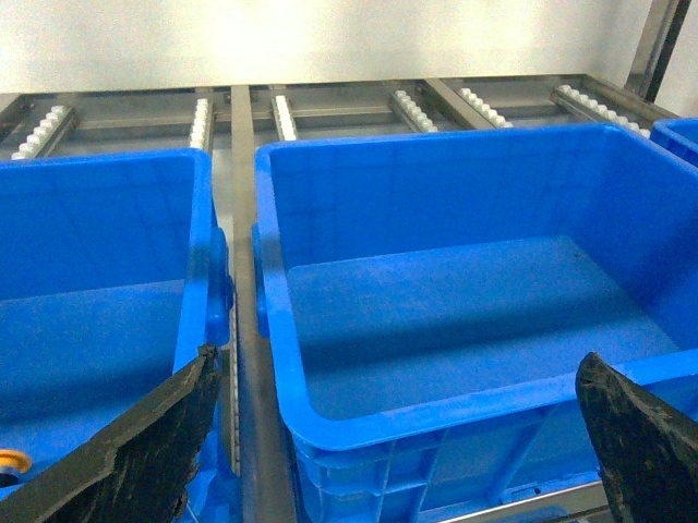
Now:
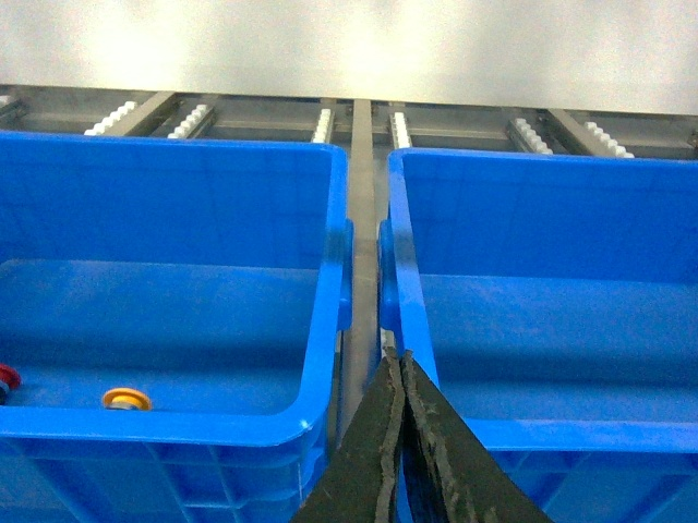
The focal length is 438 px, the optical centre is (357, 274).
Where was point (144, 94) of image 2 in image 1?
out of view
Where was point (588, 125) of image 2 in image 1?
[463, 92]
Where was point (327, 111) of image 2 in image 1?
[204, 101]
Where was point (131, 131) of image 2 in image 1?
out of view
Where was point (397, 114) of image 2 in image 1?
[278, 98]
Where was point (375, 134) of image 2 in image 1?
[258, 121]
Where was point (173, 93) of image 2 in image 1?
[19, 95]
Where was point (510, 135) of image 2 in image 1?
[393, 108]
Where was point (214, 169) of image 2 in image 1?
[65, 189]
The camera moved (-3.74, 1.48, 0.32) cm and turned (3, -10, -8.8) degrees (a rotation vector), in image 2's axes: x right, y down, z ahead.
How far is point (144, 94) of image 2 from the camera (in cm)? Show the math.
Same point in image 1: out of view, so can't triangulate
Depth by eye ≈ 101.2 cm
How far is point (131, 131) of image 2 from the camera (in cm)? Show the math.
Same point in image 1: out of view, so can't triangulate
Depth by eye ≈ 84.2 cm
